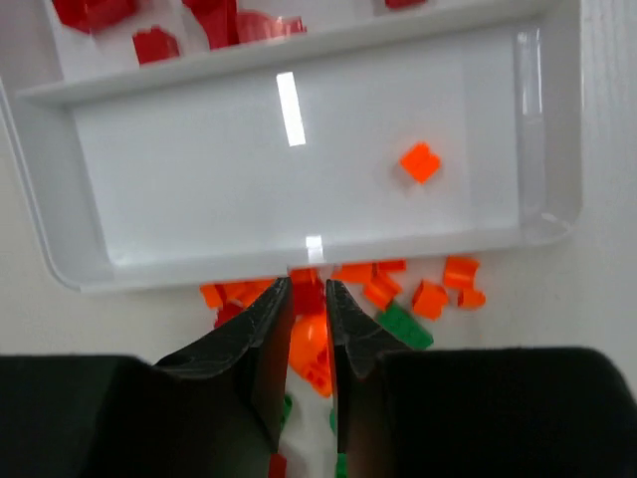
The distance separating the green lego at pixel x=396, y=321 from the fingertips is 0.087 meters.
